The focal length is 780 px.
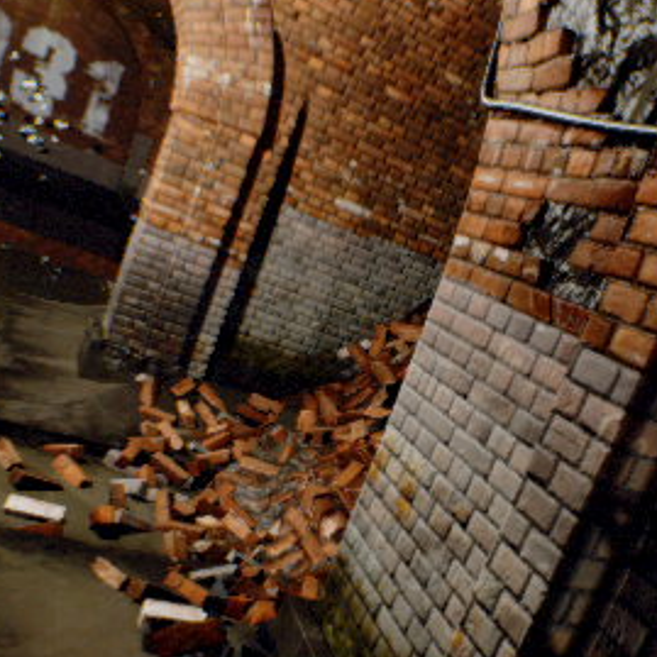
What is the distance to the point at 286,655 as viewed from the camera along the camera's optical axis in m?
3.25

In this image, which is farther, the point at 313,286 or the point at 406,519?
the point at 313,286

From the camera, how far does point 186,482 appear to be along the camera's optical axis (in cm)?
614

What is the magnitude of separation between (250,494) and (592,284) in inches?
169

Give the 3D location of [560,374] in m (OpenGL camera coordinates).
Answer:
(0.72, -0.15, -2.31)

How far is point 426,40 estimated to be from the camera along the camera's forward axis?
7073 mm

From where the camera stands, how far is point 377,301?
26.6ft

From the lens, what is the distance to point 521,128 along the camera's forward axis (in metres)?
2.92

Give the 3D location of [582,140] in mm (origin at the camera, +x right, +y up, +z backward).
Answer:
(825, 593, -2490)

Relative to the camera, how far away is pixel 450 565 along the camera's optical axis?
2539 mm

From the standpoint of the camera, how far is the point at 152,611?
3.51 metres

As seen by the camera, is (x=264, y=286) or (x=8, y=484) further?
(x=264, y=286)

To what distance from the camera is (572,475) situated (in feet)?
5.90

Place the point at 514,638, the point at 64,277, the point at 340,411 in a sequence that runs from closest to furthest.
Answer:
the point at 514,638
the point at 340,411
the point at 64,277

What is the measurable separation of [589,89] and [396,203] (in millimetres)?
5384

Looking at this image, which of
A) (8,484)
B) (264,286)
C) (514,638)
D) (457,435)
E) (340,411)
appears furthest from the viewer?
(264,286)

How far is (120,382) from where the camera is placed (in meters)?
7.22

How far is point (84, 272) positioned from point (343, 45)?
45.1 feet

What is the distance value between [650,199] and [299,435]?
4.91 metres

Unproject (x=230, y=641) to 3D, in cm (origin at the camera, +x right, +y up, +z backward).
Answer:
(-42, -141, -345)

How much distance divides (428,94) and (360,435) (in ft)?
11.0

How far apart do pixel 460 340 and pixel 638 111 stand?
1.04 metres

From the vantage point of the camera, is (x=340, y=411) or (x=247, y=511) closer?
(x=247, y=511)
